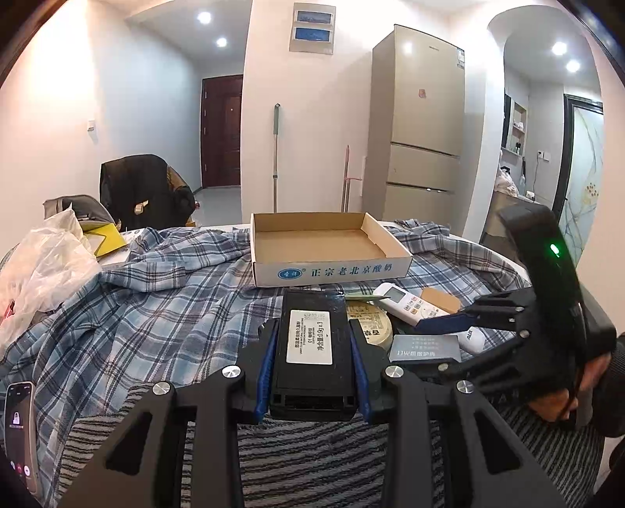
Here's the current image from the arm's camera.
open gripper how much for the white label located at [309, 327], in m? 0.018 metres, roughly.
Which is closest to the camera between the cardboard box located at [296, 249] and the blue plaid cloth? The blue plaid cloth is in front.
What's the distance between the blue plaid cloth located at [172, 314] and the cardboard box located at [296, 249], in m? Around 0.232 metres.
Distance from camera: which is greater, the white label located at [309, 327] or the small black box located at [313, 387]? The white label is more distant.
The small black box located at [313, 387] from the white label located at [309, 327], distance, in m? Roughly 0.031 metres in a straight line.
